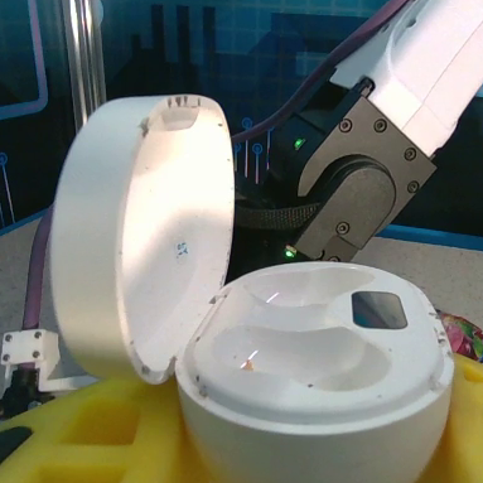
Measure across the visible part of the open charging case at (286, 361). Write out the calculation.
Real size: about 5.7 cm
Opposite edges: (66, 158), (416, 481)
Size in the image = sqrt((416 - 66)^2 + (481 - 158)^2) = 476 px
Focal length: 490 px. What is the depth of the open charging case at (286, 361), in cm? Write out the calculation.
Depth = focal length * real size / size in the image = 490 * 5.7 / 476 = 5.9 cm
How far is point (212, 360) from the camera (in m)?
0.06
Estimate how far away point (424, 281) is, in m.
0.58
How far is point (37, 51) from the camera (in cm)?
71.5
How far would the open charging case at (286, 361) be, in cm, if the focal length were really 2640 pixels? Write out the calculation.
Depth = focal length * real size / size in the image = 2640 * 5.7 / 476 = 31.6 cm
